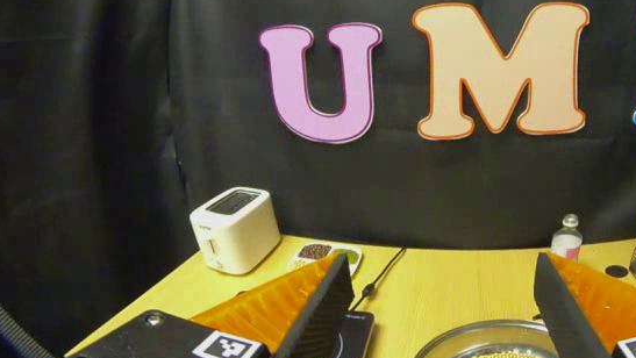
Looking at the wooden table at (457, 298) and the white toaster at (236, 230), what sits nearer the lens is the wooden table.
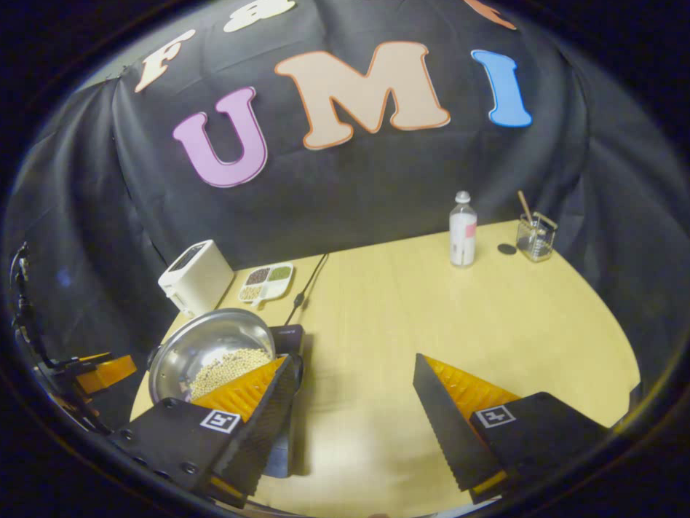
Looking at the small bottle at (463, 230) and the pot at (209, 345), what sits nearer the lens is the pot.
